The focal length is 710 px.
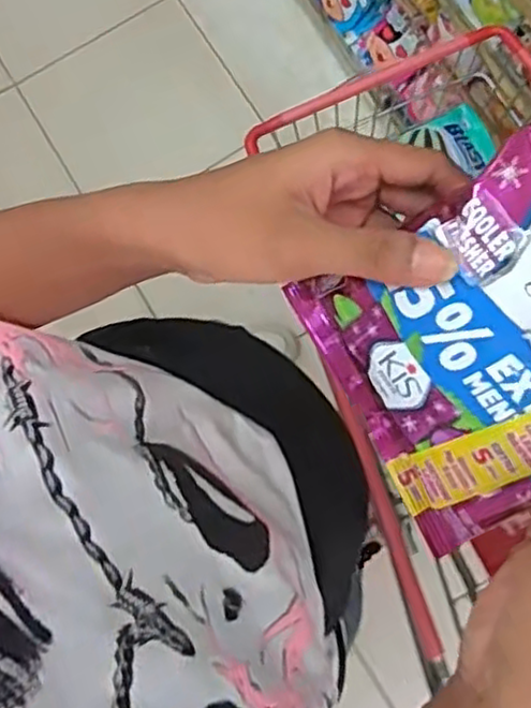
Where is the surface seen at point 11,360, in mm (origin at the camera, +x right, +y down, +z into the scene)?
(-108, -1, 334)

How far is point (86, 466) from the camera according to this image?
1.138ft

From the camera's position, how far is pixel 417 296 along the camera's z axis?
0.282 meters

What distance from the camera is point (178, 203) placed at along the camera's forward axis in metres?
0.302

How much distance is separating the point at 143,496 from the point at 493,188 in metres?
0.215

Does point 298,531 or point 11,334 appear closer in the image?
point 11,334

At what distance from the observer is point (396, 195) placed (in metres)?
0.310

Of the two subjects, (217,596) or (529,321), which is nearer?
(529,321)

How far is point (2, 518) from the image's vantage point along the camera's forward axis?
0.296m

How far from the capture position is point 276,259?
28.3cm

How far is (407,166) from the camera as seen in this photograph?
0.950 ft

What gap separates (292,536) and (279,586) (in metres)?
0.063

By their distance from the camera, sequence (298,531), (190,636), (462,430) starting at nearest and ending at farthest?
1. (462,430)
2. (190,636)
3. (298,531)

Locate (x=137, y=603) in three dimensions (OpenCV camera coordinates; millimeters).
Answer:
(-48, 94, 323)

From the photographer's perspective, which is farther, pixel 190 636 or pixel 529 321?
pixel 190 636

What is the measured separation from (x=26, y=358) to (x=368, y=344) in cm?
15.3

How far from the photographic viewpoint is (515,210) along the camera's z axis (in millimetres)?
252

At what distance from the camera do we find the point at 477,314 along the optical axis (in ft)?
0.878

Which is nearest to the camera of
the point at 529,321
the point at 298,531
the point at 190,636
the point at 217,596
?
the point at 529,321

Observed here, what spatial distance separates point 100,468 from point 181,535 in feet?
0.165

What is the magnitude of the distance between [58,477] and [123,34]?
143.1cm

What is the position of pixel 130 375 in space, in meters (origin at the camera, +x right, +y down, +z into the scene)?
(-0.070, 0.008, 0.410)

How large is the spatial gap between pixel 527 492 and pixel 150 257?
18.3 cm
